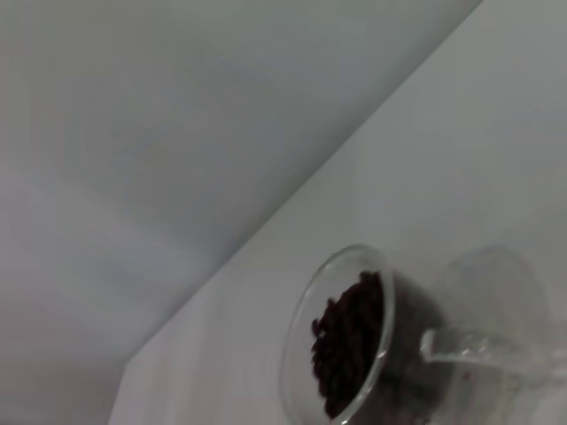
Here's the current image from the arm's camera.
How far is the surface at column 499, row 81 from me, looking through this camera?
Roughly 360 mm.
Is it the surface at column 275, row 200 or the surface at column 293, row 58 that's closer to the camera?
The surface at column 293, row 58.
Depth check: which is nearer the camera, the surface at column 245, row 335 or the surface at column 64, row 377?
The surface at column 245, row 335.
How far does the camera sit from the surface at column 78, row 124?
Roughly 558 mm.
